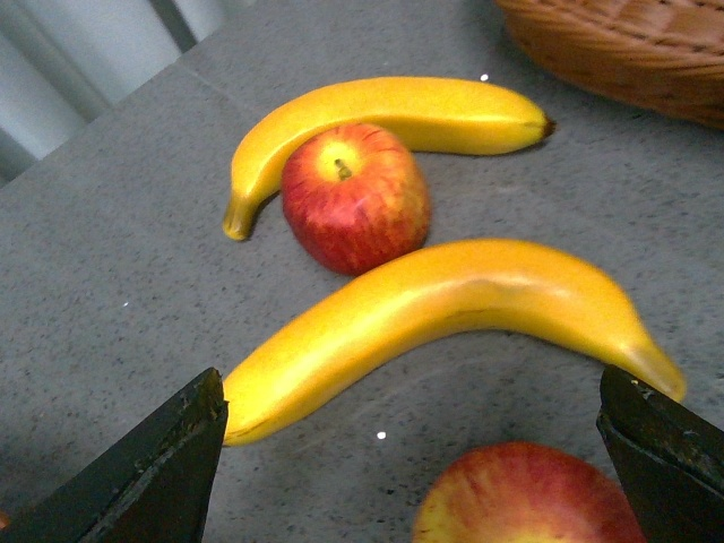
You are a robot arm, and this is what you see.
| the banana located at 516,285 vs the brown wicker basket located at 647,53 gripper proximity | banana |
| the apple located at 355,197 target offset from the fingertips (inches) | 0 to the left, 0 up, 4 forward |
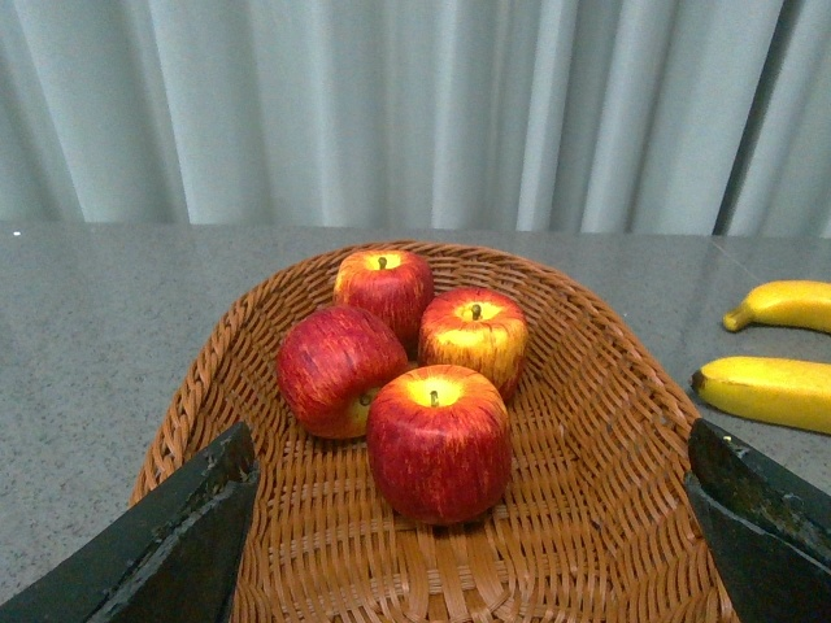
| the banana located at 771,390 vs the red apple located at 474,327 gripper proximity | red apple |
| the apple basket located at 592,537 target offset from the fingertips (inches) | 3 to the right, 6 down, 3 forward |
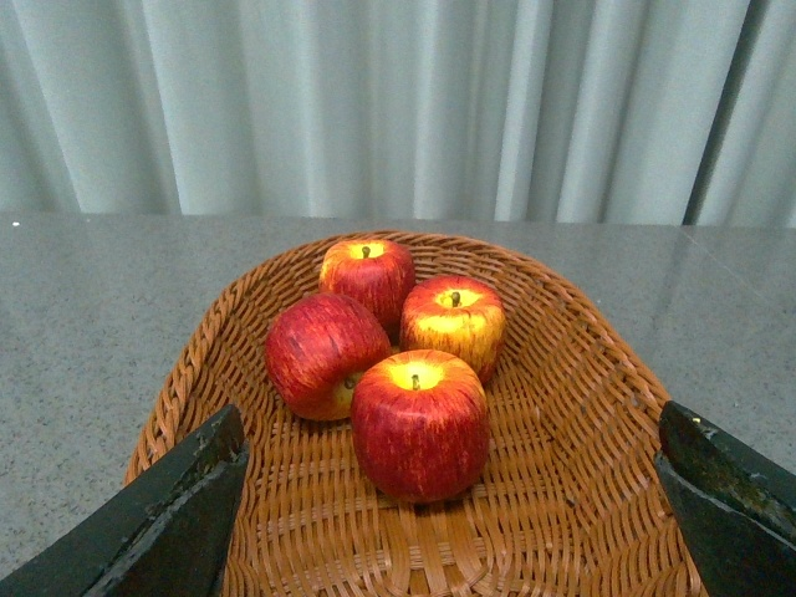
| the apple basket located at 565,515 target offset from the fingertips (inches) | 3 to the right, 6 down, 3 forward |
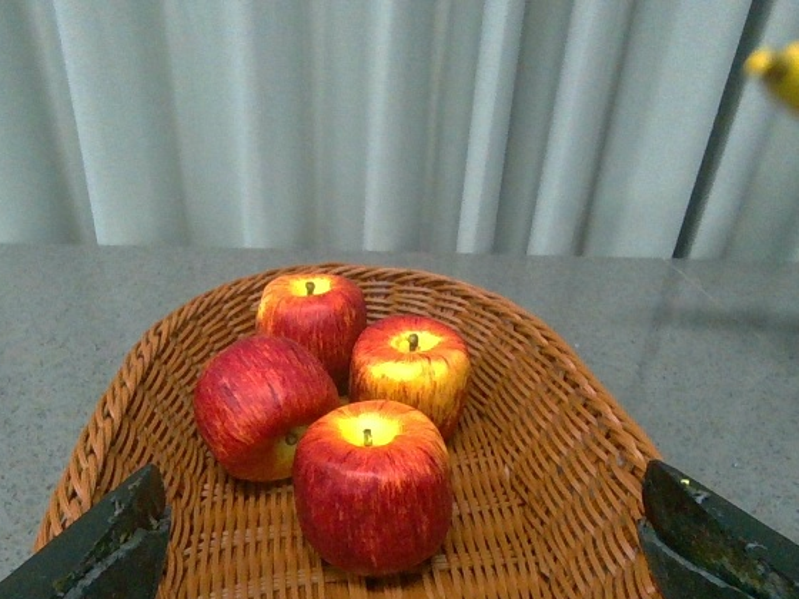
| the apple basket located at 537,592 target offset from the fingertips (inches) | 3 to the right, 6 down, 3 forward |
